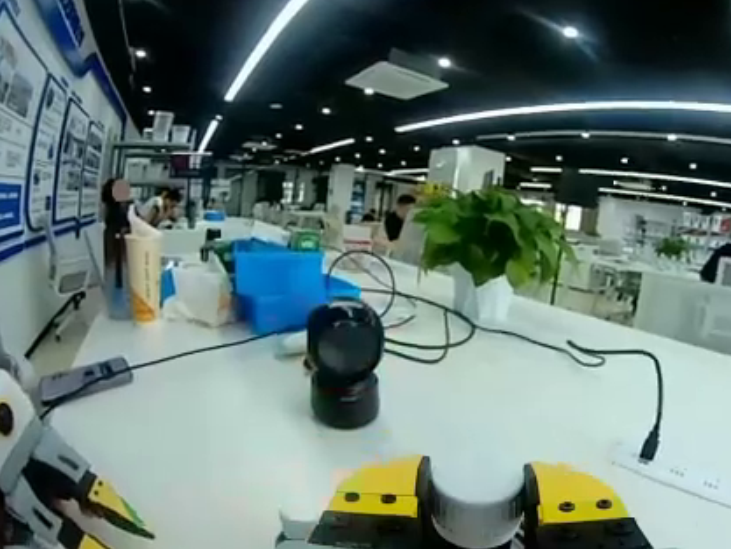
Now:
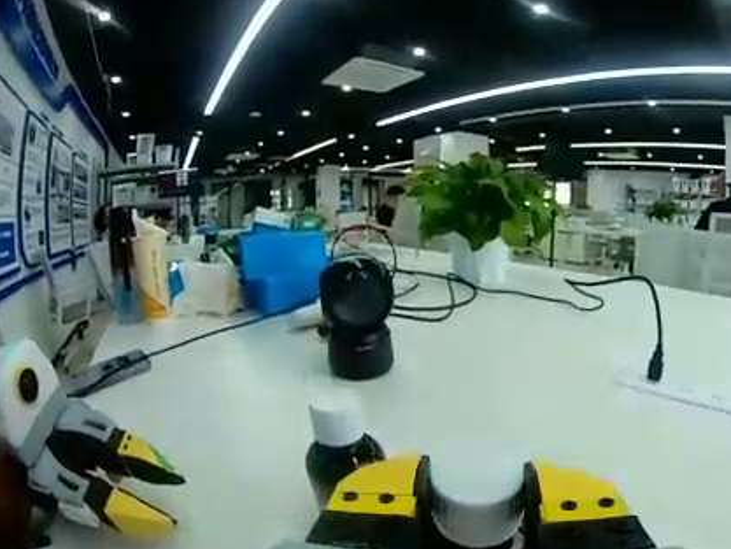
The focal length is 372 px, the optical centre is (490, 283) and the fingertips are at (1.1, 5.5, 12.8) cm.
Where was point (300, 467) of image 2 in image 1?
[274, 518]
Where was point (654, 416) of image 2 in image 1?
[645, 496]
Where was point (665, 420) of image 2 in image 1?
[655, 500]
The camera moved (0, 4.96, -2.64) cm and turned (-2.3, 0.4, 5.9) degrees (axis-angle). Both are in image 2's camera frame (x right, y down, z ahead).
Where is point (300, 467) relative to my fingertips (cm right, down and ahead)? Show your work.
Same point in image 1: (274, 518)
Lens distortion: too large to triangulate
Estimated depth ≈ 24.2 cm
Right of the camera ≈ -15.2 cm
Down from the camera ≈ 14.7 cm
From the fingertips = (right, down, depth) - fingertips = (-15.2, 14.7, 24.2) - (1.1, 5.5, 12.8) = (-16.3, 9.2, 11.4) cm
Is that point where the fingertips would close? no
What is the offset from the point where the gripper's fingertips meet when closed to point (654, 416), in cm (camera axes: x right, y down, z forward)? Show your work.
Same point in image 1: (645, 496)
Lens distortion: too large to triangulate
Estimated depth ≈ 32.9 cm
Right of the camera ≈ 16.4 cm
Down from the camera ≈ 13.4 cm
From the fingertips = (right, down, depth) - fingertips = (16.4, 13.4, 32.9) - (1.1, 5.5, 12.8) = (15.3, 7.9, 20.1) cm
Is that point where the fingertips would close? no
